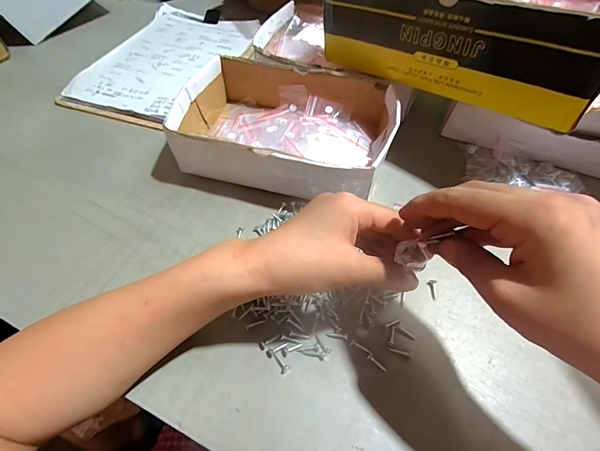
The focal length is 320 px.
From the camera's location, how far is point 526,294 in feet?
0.517

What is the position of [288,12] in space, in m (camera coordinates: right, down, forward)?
(-0.019, -0.341, 0.510)

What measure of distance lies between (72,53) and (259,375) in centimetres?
63.6

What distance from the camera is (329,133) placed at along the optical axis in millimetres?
397

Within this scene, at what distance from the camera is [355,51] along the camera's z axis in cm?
40.5

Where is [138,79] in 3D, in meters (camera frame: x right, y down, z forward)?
(-0.247, -0.223, 0.487)

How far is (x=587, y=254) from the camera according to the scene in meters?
0.145

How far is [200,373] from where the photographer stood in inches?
10.52

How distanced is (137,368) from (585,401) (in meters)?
0.356

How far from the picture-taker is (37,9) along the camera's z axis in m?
0.514

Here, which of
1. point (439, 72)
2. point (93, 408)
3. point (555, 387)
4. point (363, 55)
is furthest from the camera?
point (363, 55)

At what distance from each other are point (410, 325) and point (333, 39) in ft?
1.169

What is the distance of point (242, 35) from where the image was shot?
0.561 meters

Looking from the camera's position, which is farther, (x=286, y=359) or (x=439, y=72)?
(x=439, y=72)

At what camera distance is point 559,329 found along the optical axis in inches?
5.99

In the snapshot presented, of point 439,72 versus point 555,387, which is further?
point 439,72

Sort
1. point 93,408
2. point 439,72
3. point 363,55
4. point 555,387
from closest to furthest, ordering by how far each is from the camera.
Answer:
point 93,408 < point 555,387 < point 439,72 < point 363,55

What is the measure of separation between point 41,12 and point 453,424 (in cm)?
78.8

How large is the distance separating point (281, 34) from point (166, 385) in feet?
1.667

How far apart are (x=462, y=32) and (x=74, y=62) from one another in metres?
0.621

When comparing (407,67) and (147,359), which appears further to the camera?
(407,67)

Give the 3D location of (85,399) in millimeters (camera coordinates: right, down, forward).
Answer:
(-148, 120, 220)

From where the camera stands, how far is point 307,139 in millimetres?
388
